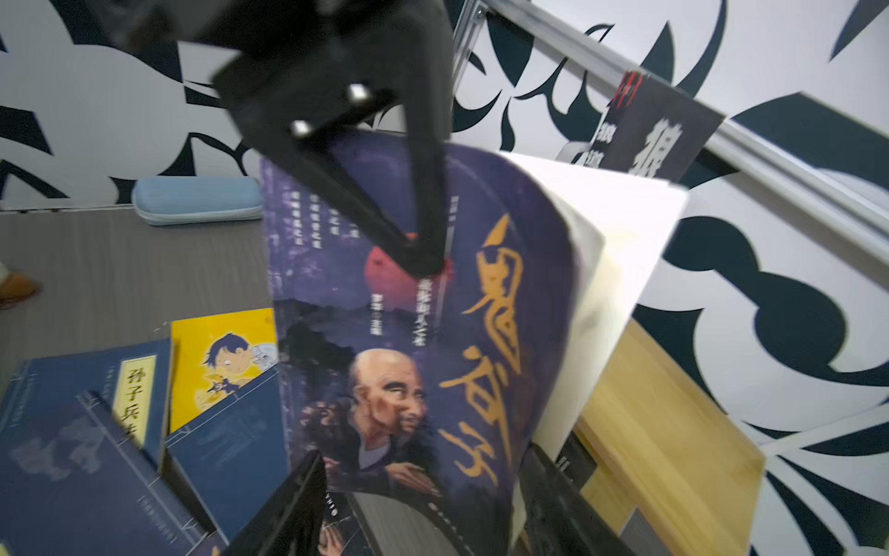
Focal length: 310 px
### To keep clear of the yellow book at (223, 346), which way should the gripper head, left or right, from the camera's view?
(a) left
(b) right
b

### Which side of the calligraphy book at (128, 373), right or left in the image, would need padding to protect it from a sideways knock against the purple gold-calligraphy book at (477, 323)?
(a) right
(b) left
a

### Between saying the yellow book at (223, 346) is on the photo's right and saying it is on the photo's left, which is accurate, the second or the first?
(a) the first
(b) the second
b

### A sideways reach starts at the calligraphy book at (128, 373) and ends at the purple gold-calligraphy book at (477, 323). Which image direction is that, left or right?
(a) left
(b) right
b

